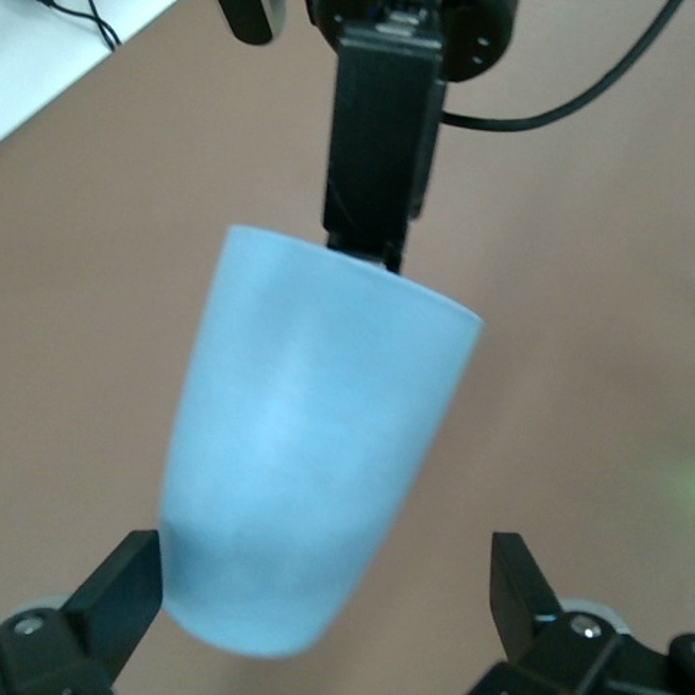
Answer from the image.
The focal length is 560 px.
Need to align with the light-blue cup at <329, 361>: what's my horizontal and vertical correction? 0.4 centimetres to the right / 6.4 centimetres up.
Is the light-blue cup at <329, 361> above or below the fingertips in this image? Above.
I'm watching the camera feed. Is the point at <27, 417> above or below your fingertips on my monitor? Above.
